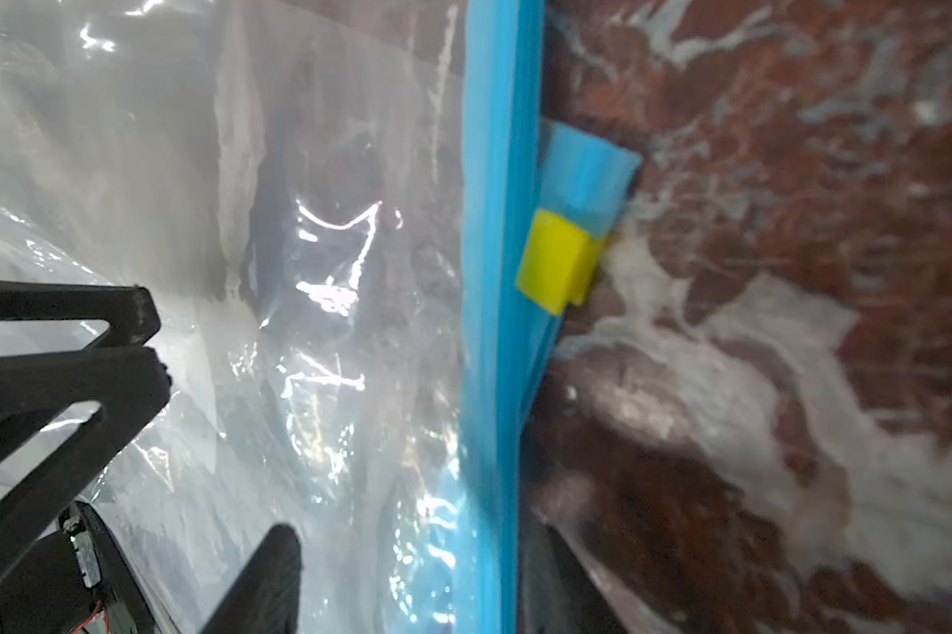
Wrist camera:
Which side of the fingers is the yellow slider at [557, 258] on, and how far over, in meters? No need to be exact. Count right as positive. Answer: 0.02
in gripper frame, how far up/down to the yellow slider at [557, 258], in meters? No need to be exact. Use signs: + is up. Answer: 0.05
